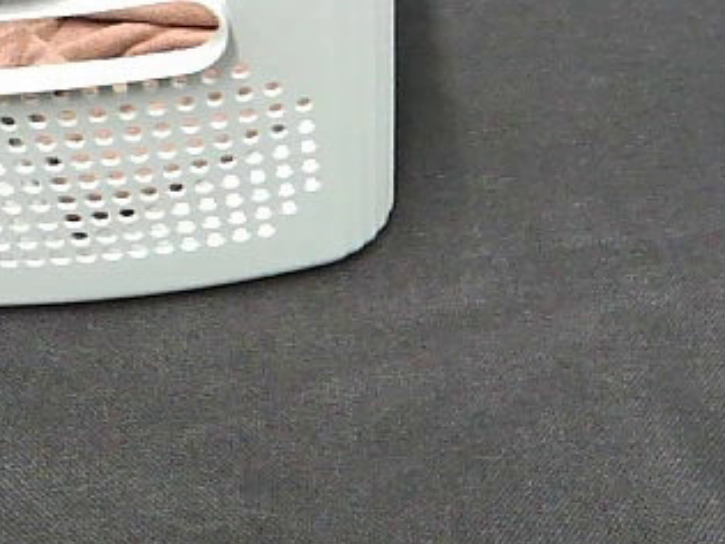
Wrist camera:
Input: From this vantage point, how far off is pixel column 159, row 227?
Output: about 41.0 centimetres
Input: Which is farther out, pixel column 169, row 164 or pixel column 422, row 28?
Output: pixel column 422, row 28
Input: Tell me the distance from the viewpoint to pixel column 166, row 529.
Output: about 37.9 centimetres
Input: Q: distance between pixel column 169, row 164 and pixel column 422, row 28?
Output: about 19.9 centimetres
Input: How far is pixel column 19, row 305 from where the picture was taken?
Output: about 44.4 centimetres
Input: Using depth, how far is pixel column 148, row 47 from pixel column 567, row 524?
Output: about 20.3 centimetres
Input: Is pixel column 148, row 47 in excess of 87 centimetres from the lens?
Output: no
Input: how far away is pixel column 19, row 305 from pixel column 166, row 529
Output: about 11.9 centimetres
